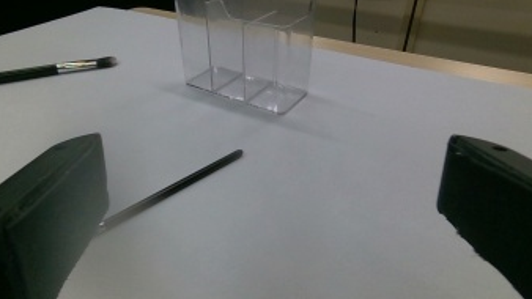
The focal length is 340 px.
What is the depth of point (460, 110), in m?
0.322
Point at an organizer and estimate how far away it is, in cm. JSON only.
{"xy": [244, 22], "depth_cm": 29.5}
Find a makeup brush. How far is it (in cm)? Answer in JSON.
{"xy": [11, 76], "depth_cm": 39.7}
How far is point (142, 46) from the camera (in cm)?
49.3
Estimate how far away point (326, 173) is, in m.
0.254
